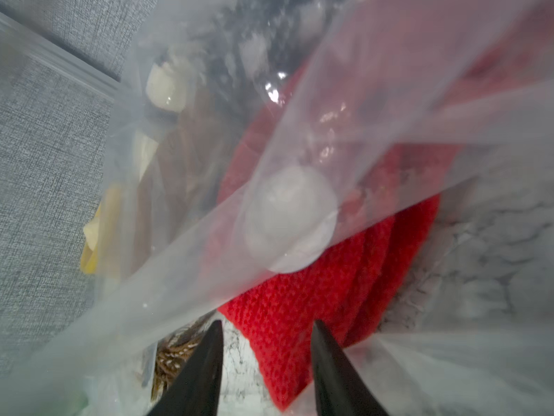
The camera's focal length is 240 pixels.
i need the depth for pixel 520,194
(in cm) About 10.0 cm
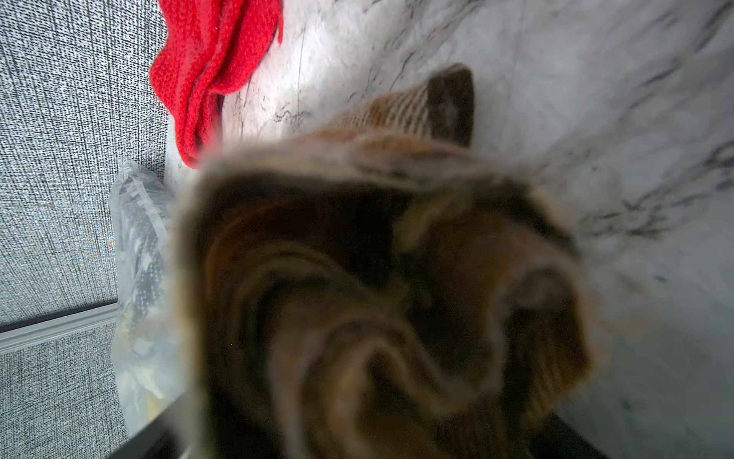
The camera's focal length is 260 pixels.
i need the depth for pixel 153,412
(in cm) About 45.8 cm
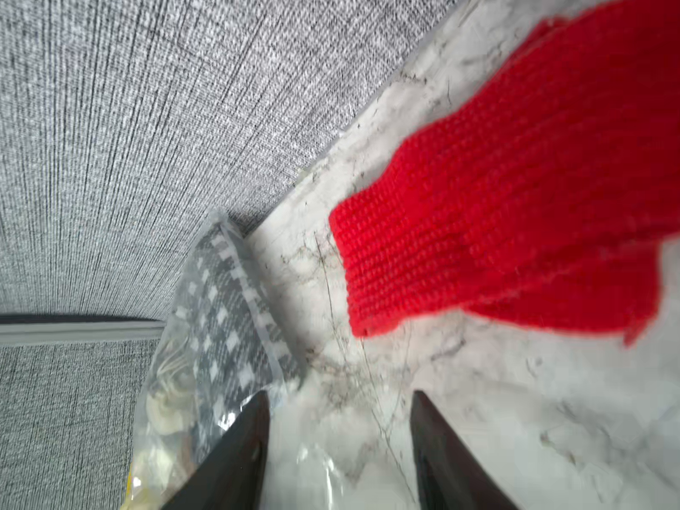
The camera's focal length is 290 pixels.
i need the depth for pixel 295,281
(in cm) About 33.8 cm
